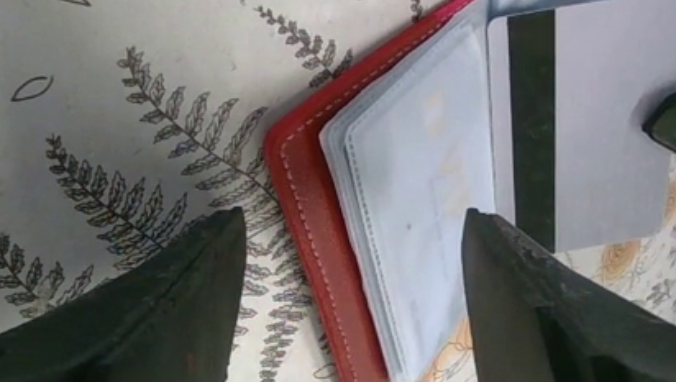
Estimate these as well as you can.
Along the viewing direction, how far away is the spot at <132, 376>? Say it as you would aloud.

Three inches

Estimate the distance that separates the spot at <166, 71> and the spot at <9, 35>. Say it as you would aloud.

One inch

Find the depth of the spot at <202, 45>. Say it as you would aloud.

Five inches

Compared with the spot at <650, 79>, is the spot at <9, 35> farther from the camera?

No

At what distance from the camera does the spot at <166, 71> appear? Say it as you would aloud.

Five inches

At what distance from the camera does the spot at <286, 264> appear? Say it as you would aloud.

Seven inches

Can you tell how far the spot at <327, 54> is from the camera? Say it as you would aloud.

Six inches

